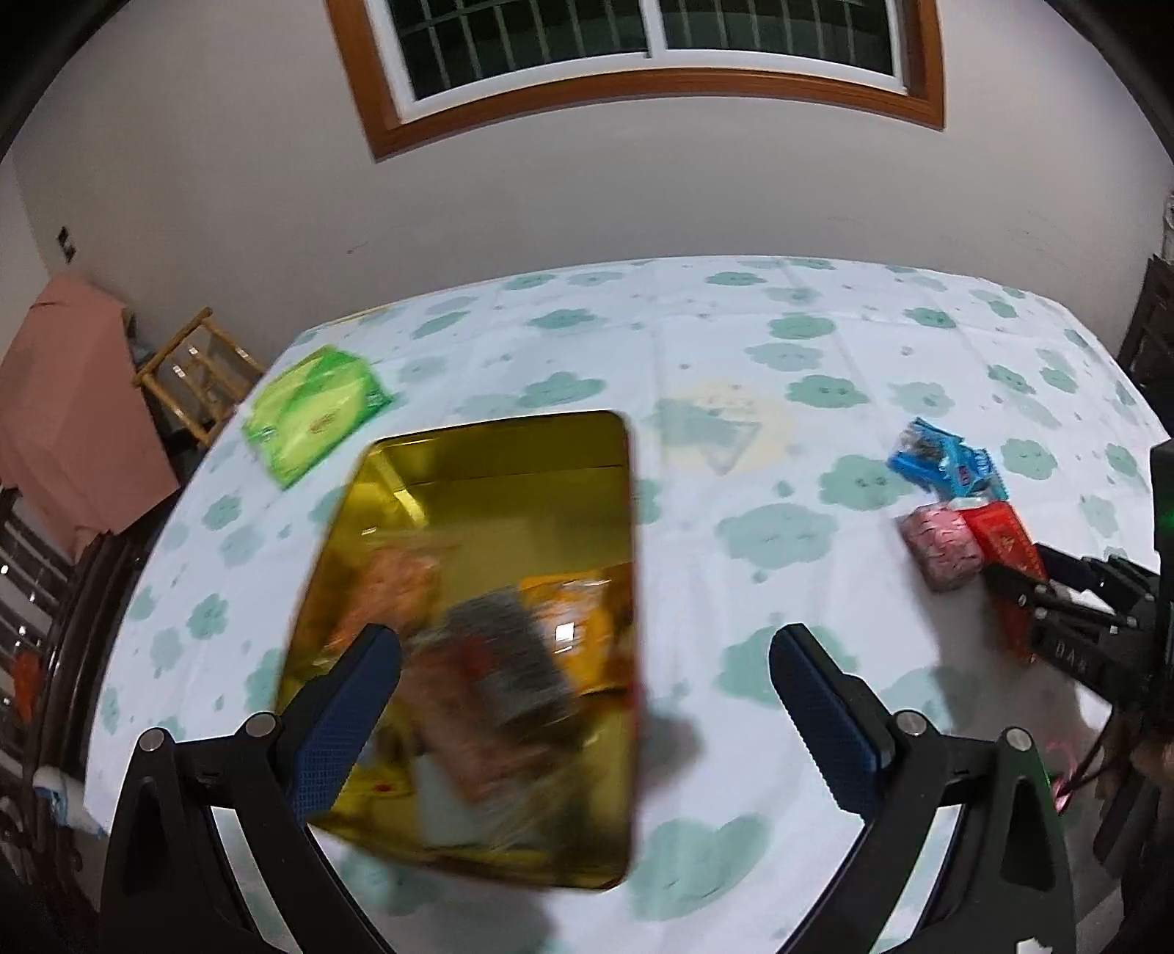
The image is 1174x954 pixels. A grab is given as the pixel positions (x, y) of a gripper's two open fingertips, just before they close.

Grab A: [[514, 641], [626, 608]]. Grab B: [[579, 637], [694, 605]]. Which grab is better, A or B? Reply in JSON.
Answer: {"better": "B", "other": "finger_hits_object"}

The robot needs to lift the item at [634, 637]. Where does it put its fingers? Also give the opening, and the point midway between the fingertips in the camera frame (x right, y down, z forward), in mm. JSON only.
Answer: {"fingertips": [[609, 682], [669, 682]], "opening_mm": 26, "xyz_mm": [24, 80, 185]}

